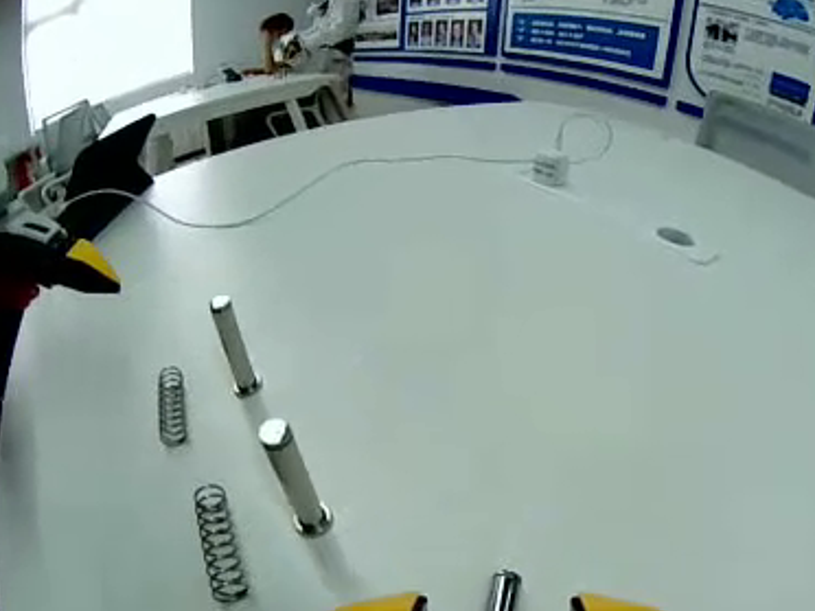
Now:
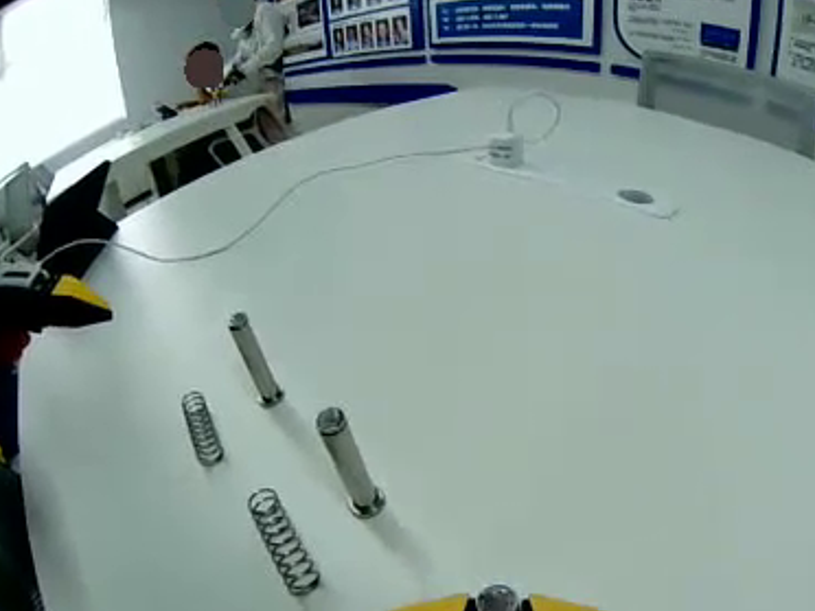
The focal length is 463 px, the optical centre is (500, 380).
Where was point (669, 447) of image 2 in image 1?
[653, 521]
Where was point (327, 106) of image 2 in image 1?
[390, 96]
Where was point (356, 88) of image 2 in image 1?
[422, 84]
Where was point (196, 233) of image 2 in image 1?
[223, 202]
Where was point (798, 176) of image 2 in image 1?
out of view
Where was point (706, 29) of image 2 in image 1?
[777, 79]
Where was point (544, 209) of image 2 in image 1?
[576, 235]
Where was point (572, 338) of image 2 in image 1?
[574, 380]
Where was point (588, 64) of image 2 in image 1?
[655, 97]
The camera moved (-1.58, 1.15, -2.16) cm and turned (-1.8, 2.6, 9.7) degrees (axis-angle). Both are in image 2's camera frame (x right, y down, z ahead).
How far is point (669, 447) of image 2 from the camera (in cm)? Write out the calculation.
In image 1: (653, 521)
Lens distortion: too large to triangulate
Depth by eye ≈ 21.6 cm
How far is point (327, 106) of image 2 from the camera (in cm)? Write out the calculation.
In image 1: (390, 96)
Lens distortion: too large to triangulate
Depth by eye ≈ 328.4 cm
